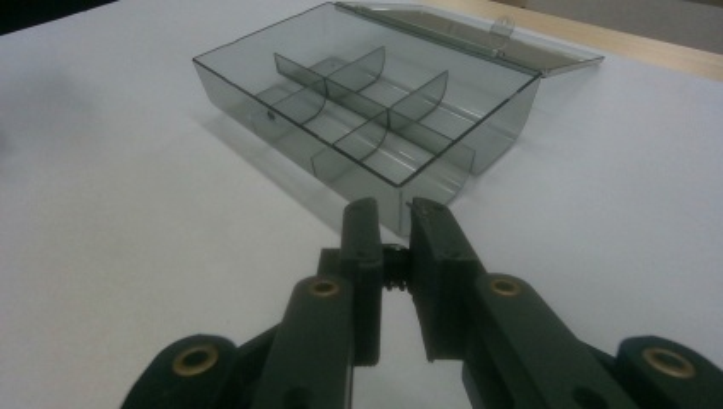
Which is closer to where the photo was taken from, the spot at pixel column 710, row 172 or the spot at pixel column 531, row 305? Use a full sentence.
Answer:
For the spot at pixel column 710, row 172 versus the spot at pixel column 531, row 305, closer to the camera is the spot at pixel column 531, row 305.
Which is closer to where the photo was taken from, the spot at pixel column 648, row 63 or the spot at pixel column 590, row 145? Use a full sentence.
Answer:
For the spot at pixel column 648, row 63 versus the spot at pixel column 590, row 145, closer to the camera is the spot at pixel column 590, row 145.
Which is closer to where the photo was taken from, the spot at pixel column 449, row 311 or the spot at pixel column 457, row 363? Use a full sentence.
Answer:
For the spot at pixel column 449, row 311 versus the spot at pixel column 457, row 363, closer to the camera is the spot at pixel column 449, row 311.
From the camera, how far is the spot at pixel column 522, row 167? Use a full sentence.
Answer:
Along the camera's viewing axis, the spot at pixel column 522, row 167 is 22.0 cm out.
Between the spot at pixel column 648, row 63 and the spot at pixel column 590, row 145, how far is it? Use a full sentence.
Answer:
Measured in 3D, the distance from the spot at pixel column 590, row 145 to the spot at pixel column 648, row 63 is 12.2 cm.
